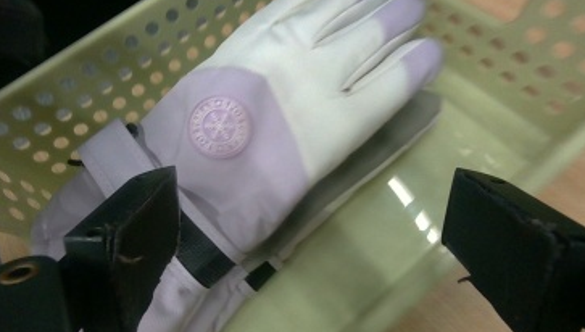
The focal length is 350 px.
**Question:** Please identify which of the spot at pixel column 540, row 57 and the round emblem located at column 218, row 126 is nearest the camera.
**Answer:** The round emblem located at column 218, row 126

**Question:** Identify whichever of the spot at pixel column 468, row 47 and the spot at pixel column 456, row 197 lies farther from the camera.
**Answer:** The spot at pixel column 468, row 47

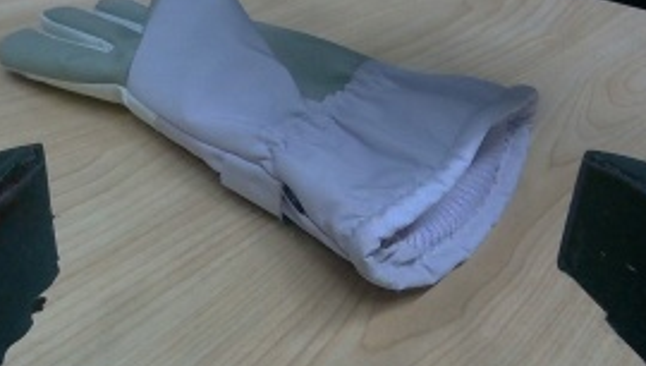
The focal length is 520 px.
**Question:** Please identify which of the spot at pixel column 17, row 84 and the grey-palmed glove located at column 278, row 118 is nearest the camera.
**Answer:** The grey-palmed glove located at column 278, row 118

